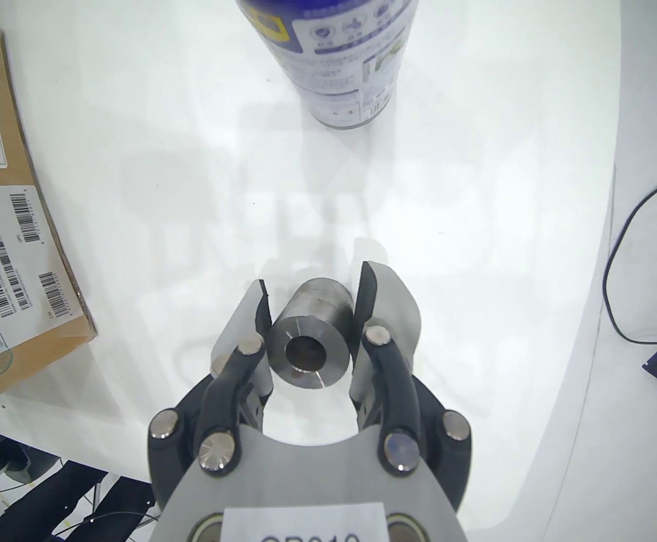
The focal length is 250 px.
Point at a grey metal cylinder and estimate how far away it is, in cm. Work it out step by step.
Pixel: (309, 337)
Edge pixels: (271, 328), (349, 336)
Size in the image = sqrt((349 - 271)^2 + (336 - 328)^2) = 78 px
Actual size: about 3.2 cm
Depth = focal length * actual size / size in the image = 250 * 3.2 / 78 = 10.3 cm
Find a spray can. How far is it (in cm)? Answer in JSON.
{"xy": [341, 51], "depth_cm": 5.4}
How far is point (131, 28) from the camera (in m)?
0.121
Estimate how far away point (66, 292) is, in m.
0.165
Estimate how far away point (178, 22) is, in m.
0.117
